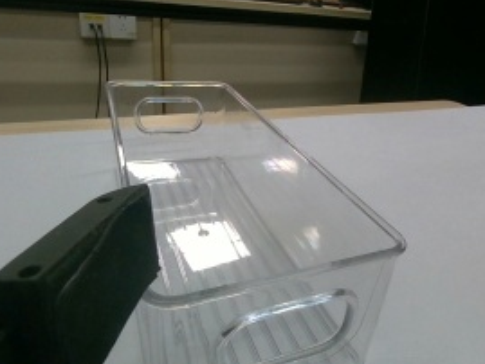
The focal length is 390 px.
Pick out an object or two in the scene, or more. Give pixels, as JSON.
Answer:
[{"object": "clear bin", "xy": [257, 228]}]

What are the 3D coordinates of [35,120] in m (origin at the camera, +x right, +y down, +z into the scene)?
(-0.691, -0.211, 1.420)

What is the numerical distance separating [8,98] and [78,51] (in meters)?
0.264

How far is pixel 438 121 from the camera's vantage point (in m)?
0.538

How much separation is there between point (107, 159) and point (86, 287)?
0.323 meters

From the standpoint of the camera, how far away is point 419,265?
0.254 m

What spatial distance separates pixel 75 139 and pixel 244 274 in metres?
0.253

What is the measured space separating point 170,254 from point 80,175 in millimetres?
134

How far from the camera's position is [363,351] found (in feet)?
0.561

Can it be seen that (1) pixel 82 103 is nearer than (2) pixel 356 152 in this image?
No

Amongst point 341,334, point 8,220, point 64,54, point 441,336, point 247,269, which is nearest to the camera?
point 341,334

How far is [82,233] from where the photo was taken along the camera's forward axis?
0.242ft

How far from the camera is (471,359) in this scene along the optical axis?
189 mm

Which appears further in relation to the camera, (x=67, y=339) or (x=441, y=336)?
(x=441, y=336)

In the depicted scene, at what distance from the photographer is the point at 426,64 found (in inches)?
57.95

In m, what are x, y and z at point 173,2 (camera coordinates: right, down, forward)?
(-0.186, -0.498, 1.108)

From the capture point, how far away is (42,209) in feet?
0.989

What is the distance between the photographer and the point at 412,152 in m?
0.433
